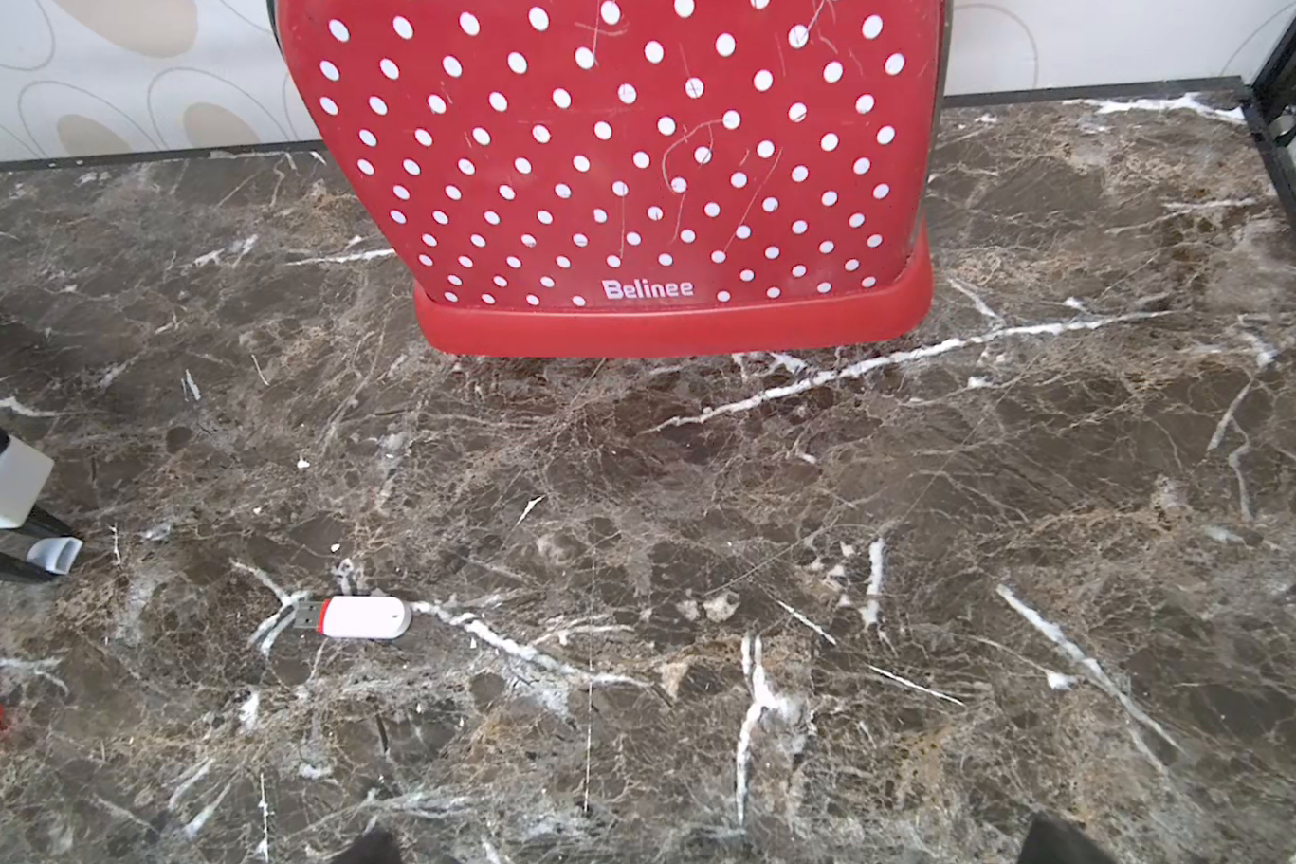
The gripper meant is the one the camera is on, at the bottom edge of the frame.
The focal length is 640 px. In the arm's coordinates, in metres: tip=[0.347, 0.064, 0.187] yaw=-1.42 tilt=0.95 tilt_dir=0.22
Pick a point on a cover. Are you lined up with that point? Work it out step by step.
Cover: at (55, 556)
Going straight down, the gripper lands at: (762, 857)
Gap right in the image ≈ -0.371 m
Gap up in the image ≈ 0.128 m
Image right, in the arm's axes = (cos(yaw), sin(yaw)) = (cos(-1.42), sin(-1.42)) = (0.150, -0.989)
Image up, in the arm's axes = (-sin(yaw), cos(yaw)) = (0.989, 0.150)
Move = gap right · image right + gap up · image up = -0.371 · (0.150, -0.989) + 0.128 · (0.989, 0.150) = (0.071, 0.386) m
Target = tip + move = (0.347, 0.064) + (0.071, 0.386) = (0.418, 0.450) m
Length of the move = √(0.071² + 0.386²) = 0.392 m
Lined up (within 0.02 m)? 0.392 ≥ 0.02, so no
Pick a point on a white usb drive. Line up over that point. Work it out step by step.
White usb drive: at (359, 617)
Going straight down, the gripper lands at: (762, 857)
Gap right in the image ≈ -0.187 m
Gap up in the image ≈ 0.092 m
Image right, in the arm's axes = (cos(yaw), sin(yaw)) = (cos(-1.42), sin(-1.42)) = (0.150, -0.989)
Image up, in the arm's axes = (-sin(yaw), cos(yaw)) = (0.989, 0.150)
Move = gap right · image right + gap up · image up = -0.187 · (0.150, -0.989) + 0.092 · (0.989, 0.150) = (0.063, 0.199) m
Target = tip + move = (0.347, 0.064) + (0.063, 0.199) = (0.410, 0.263) m
Length of the move = √(0.063² + 0.199²) = 0.209 m
Already lined up (within 0.02 m)? 0.209 ≥ 0.02, so no
